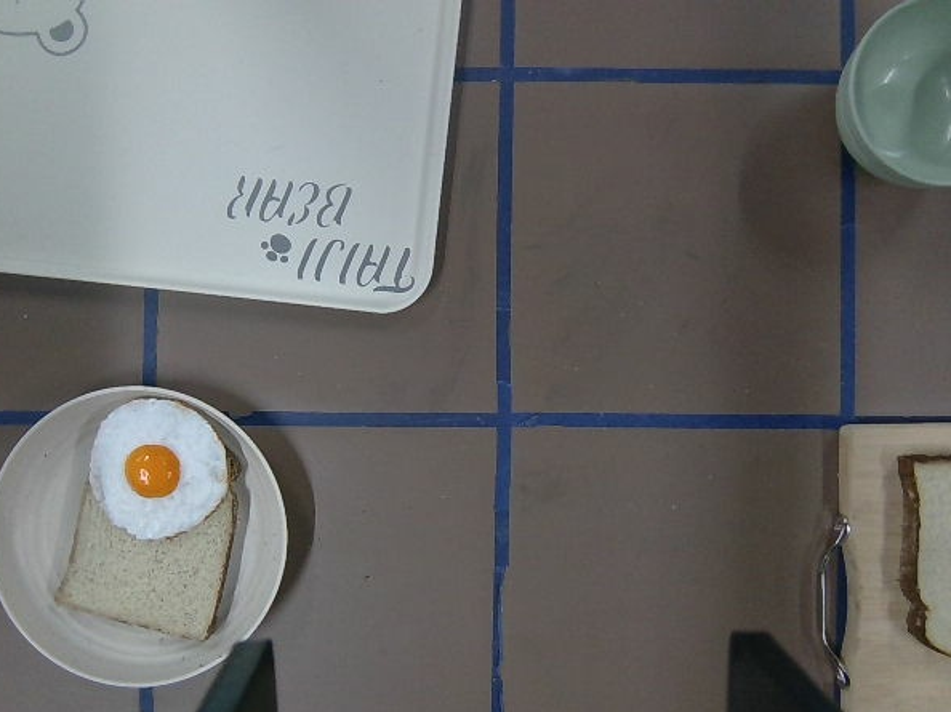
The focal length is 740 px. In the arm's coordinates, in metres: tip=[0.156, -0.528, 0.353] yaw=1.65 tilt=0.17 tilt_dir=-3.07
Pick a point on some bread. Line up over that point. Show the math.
Bread: at (924, 476)
Spot straight below the gripper: (461, 497)
Gap right in the picture ~ 0.304 m
Gap up in the picture ~ 0.011 m
Picture right, in the arm's axes = (cos(yaw), sin(yaw)) = (cos(1.65), sin(1.65)) = (-0.079, 0.997)
Picture up, in the arm's axes = (-sin(yaw), cos(yaw)) = (-0.997, -0.079)
Move = gap right * picture right + gap up * picture up = 0.304 * (-0.079, 0.997) + 0.011 * (-0.997, -0.079) = (-0.035, 0.302) m
New position = tip + move = (0.156, -0.528) + (-0.035, 0.302) = (0.121, -0.226) m
Distance to move = sqrt((-0.035)**2 + 0.302**2) = 0.304 m
Lined up already (within 0.02 m)? 0.304 >= 0.02, so no
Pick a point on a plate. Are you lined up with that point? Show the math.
Plate: at (39, 488)
Spot straight below the gripper: (461, 497)
Gap right in the picture ~ -0.287 m
Gap up in the picture ~ 0.012 m
Picture right, in the arm's axes = (cos(yaw), sin(yaw)) = (cos(1.65), sin(1.65)) = (-0.079, 0.997)
Picture up, in the arm's axes = (-sin(yaw), cos(yaw)) = (-0.997, -0.079)
Move = gap right * picture right + gap up * picture up = -0.287 * (-0.079, 0.997) + 0.012 * (-0.997, -0.079) = (0.011, -0.287) m
New position = tip + move = (0.156, -0.528) + (0.011, -0.287) = (0.167, -0.815) m
Distance to move = sqrt(0.011**2 + (-0.287)**2) = 0.287 m
Lined up (within 0.02 m)? 0.287 >= 0.02, so no
